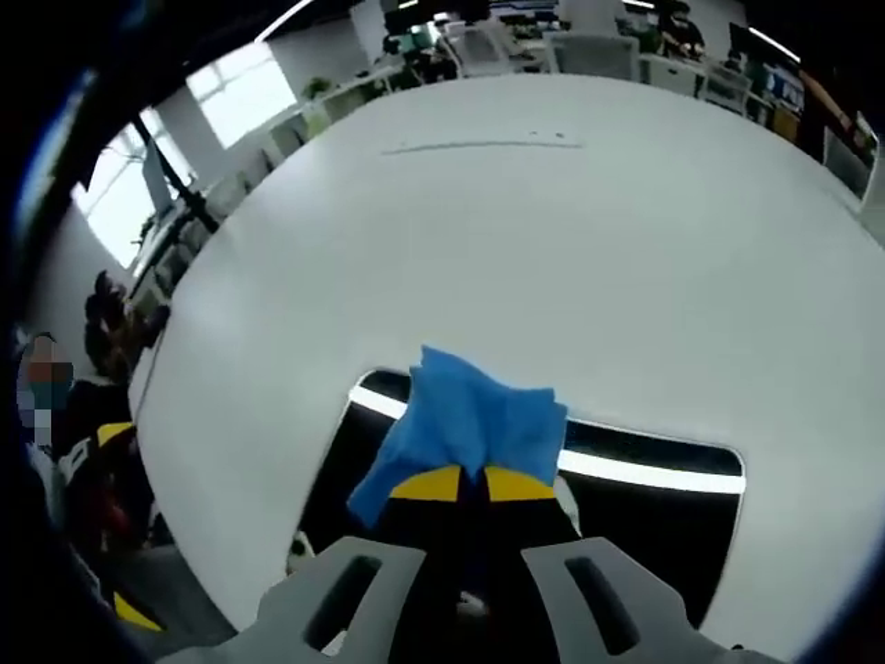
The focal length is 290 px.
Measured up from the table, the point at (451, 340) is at zero centimetres.
